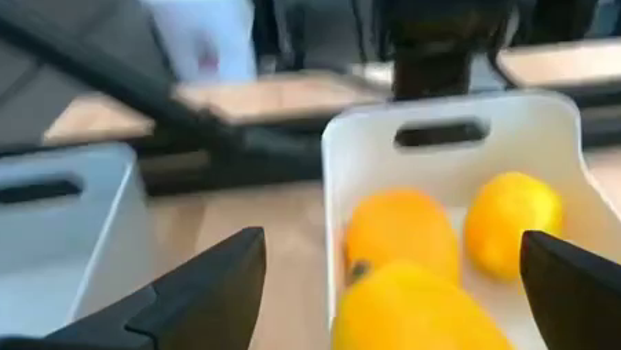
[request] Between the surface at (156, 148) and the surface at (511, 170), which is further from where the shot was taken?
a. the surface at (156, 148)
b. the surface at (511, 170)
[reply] a
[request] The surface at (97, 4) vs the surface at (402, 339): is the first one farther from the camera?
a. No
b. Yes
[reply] b
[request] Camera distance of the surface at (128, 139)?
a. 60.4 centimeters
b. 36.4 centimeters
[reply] b
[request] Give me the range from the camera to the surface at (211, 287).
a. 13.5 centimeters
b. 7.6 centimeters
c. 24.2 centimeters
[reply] b
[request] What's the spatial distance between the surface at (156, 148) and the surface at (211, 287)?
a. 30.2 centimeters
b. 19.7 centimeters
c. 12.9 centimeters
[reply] a
